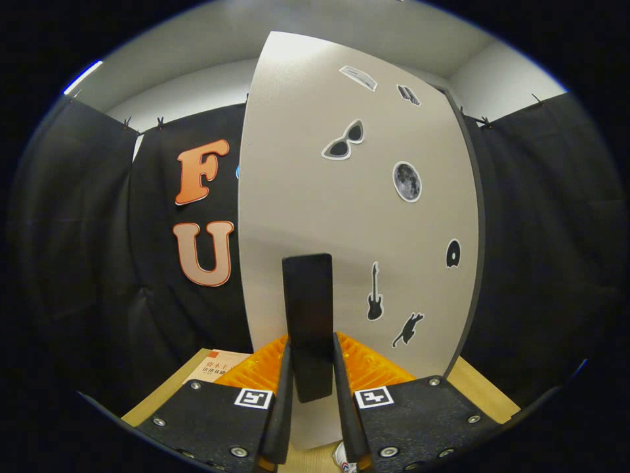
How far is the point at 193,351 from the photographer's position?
0.77 meters

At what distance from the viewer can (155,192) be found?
0.77 m

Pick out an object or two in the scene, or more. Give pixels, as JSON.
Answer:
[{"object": "round moon", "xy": [407, 181]}, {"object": "book", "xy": [216, 369]}, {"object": "shoe cabinet door", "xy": [311, 197]}, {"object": "wooden bench", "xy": [478, 391]}, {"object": "leaping cat", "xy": [407, 328]}, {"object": "guitar", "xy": [375, 301]}]

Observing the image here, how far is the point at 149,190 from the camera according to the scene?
76.6 cm

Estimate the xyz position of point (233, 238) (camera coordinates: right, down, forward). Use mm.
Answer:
(-305, 5, 764)

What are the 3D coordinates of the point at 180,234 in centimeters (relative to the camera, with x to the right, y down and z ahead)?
(-56.0, -1.7, 77.1)

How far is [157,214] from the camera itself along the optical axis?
0.77 m

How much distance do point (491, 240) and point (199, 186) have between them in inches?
51.30

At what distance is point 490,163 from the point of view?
0.72 m

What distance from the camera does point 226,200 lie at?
0.76 metres

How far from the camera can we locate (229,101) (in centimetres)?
84.7

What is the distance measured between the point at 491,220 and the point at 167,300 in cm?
154.6

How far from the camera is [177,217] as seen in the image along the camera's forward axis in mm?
770

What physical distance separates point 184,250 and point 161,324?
0.46 meters

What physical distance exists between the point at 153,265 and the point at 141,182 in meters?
0.47
